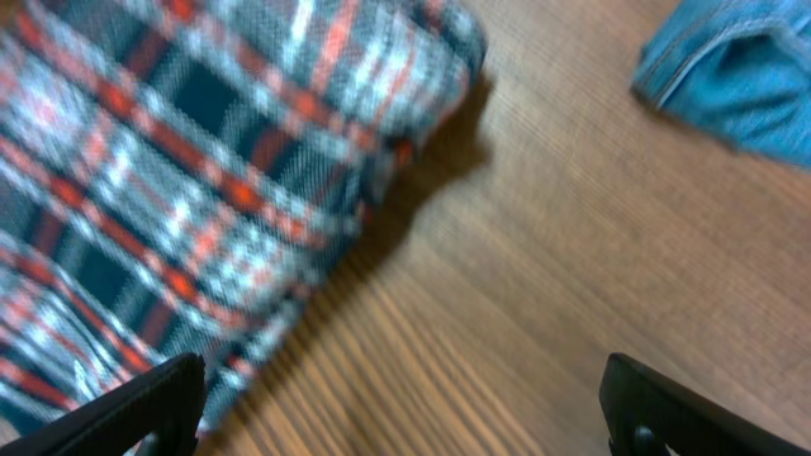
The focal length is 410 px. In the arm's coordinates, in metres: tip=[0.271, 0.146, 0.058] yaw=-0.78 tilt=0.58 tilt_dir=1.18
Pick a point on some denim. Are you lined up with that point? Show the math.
Denim: pixel (722, 75)
Spot straight below the gripper: (448, 326)
Gap right in the image ≈ 0.092 m
Gap up in the image ≈ 0.087 m
Image right, in the arm's axes = (cos(yaw), sin(yaw)) = (cos(-0.78), sin(-0.78)) = (0.711, -0.703)
Image up, in the arm's axes = (-sin(yaw), cos(yaw)) = (0.703, 0.711)
Move = gap right × image right + gap up × image up = 0.092 × (0.711, -0.703) + 0.087 × (0.703, 0.711) = (0.127, -0.003) m
Target = tip + move = (0.271, 0.146) + (0.127, -0.003) = (0.398, 0.143) m
Length of the move = √(0.127² + (-0.003)²) = 0.127 m
Lined up (within 0.02 m)? 0.127 ≥ 0.02, so no
